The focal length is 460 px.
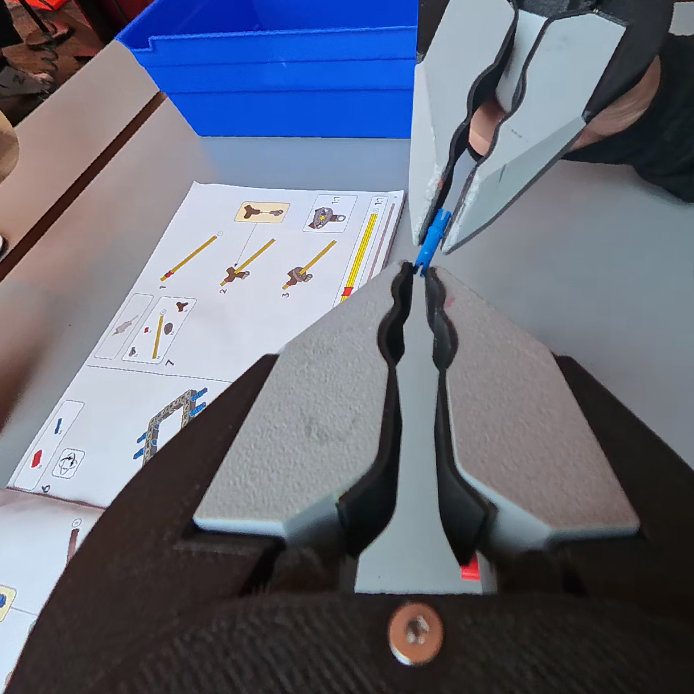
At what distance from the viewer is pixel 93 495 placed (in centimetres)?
29.8

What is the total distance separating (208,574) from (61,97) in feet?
2.35

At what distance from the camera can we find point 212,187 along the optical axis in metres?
0.42

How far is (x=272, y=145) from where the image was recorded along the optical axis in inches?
17.41

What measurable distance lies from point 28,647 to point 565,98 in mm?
178

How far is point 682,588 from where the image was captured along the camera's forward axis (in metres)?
0.05

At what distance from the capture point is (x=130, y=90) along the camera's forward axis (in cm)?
57.0

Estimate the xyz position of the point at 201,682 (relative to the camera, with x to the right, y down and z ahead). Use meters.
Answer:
(-0.014, 0.033, 0.052)

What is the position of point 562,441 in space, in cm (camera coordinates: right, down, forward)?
(3.6, 1.6, 7.3)

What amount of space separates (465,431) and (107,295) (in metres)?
0.38

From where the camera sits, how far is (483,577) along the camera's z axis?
21.2 centimetres

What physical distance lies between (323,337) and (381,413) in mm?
27

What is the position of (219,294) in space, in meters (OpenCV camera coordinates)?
(-0.090, -0.041, 0.355)

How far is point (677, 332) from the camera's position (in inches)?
9.61

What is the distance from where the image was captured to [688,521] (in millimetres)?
60

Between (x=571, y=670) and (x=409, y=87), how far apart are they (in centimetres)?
38.5

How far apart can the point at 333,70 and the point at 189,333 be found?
0.758 feet

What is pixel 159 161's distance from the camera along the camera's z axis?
0.47 metres
